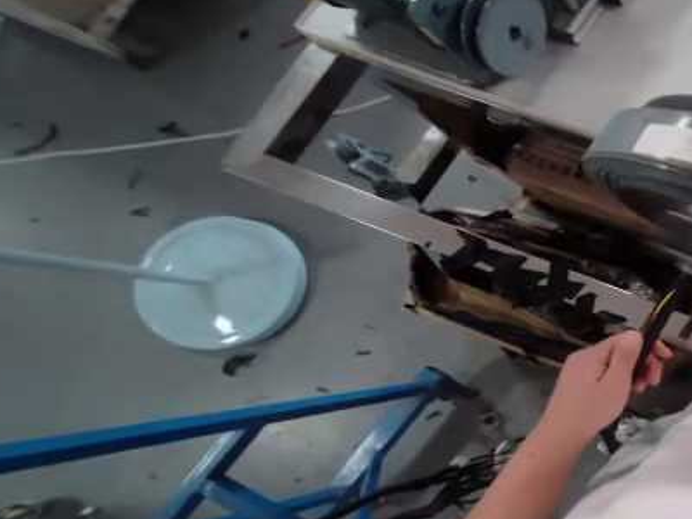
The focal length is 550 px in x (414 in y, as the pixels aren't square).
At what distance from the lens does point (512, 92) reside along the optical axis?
22.95 inches

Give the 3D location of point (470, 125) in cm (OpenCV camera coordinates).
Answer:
(14.6, -24.8, 84.6)

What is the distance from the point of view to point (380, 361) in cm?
171.1

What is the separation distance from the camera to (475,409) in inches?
58.76

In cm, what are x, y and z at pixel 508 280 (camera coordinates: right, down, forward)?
(13.0, 2.1, 56.3)

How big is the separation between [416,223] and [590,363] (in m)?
0.308

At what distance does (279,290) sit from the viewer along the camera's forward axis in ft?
6.256

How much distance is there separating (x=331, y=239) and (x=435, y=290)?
748 mm

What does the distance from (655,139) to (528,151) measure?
1.595ft

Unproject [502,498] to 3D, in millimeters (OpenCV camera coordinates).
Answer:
(79, 209, 368)

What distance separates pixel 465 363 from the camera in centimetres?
154.5

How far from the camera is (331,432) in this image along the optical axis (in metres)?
1.826

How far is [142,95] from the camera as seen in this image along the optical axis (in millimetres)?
2326

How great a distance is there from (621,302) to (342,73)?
46.2 centimetres

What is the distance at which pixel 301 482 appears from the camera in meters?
1.781

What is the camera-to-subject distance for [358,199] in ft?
2.254
